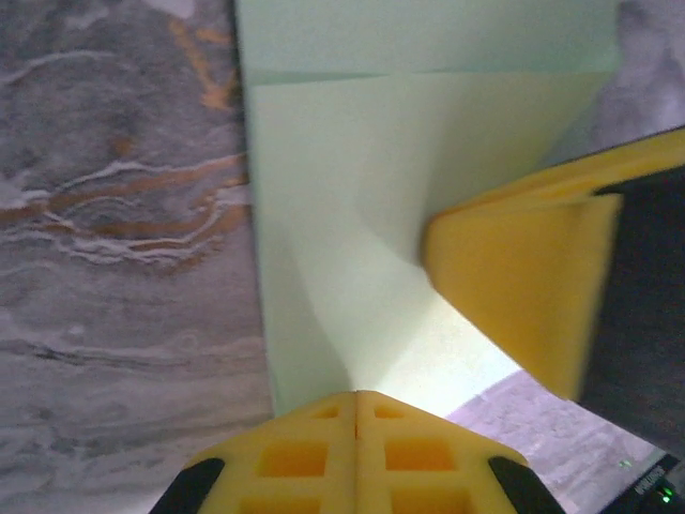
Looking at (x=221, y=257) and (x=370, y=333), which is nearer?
(x=221, y=257)

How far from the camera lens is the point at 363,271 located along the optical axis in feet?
0.29

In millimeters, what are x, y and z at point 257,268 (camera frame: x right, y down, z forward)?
(-16, 2, 75)

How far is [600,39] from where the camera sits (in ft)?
0.34

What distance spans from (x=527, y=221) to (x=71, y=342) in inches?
2.91

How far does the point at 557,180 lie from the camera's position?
8.4 cm

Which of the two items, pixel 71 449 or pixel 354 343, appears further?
pixel 354 343

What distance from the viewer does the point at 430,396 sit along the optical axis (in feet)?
0.40

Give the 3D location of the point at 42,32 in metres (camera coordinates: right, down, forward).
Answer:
(-0.036, -0.026, 0.048)

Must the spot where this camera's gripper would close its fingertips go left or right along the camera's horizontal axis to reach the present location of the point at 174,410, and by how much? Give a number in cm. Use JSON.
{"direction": "left", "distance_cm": 3.3}

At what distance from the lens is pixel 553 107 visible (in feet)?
0.34

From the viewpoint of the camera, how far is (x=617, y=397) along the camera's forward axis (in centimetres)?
6.6

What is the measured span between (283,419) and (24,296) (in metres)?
0.04

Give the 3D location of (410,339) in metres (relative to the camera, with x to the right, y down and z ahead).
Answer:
(0.016, 0.021, 0.106)

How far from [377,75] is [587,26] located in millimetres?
63

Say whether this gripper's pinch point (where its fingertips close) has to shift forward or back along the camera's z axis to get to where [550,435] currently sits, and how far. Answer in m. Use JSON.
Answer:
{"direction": "forward", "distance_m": 0.096}

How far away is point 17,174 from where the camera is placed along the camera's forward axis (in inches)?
2.04

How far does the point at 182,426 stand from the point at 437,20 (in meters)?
0.09

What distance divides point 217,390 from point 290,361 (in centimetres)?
1.5

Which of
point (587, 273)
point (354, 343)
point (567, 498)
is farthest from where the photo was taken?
point (567, 498)

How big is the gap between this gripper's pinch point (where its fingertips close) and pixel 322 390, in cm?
0.9

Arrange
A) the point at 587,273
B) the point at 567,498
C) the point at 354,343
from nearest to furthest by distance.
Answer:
the point at 587,273
the point at 354,343
the point at 567,498

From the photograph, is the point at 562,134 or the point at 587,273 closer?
the point at 587,273

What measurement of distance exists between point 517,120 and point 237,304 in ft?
0.25

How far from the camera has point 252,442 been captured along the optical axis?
2.67 inches

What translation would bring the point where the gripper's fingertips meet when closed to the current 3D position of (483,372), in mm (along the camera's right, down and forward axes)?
(42, 1, 40)

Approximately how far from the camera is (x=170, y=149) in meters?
0.06
